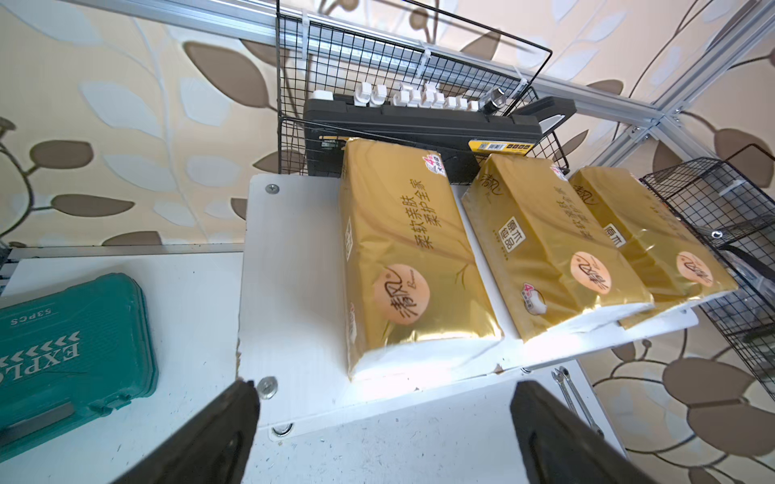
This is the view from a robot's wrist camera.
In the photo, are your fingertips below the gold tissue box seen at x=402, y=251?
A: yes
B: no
A

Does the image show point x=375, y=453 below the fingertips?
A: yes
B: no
A

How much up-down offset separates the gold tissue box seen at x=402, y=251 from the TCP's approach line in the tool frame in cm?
Up 1.1 cm.

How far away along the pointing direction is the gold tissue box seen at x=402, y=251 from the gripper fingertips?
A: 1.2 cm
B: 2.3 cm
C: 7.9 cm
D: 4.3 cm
C

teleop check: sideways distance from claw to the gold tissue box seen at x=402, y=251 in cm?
Right 1.0 cm.

